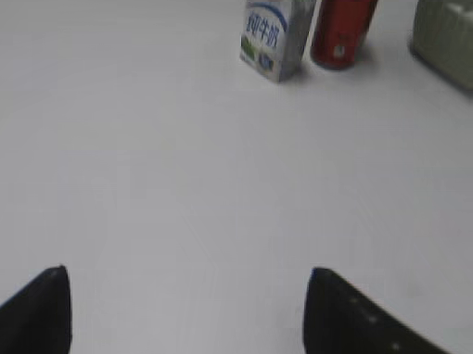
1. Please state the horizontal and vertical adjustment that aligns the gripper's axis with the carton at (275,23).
Right by 9.4 cm / up by 6.0 cm
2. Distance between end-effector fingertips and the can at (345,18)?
Approx. 43.9 cm
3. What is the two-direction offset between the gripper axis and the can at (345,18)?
Right by 16.7 cm / up by 6.4 cm
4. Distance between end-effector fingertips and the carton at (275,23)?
Approx. 40.6 cm
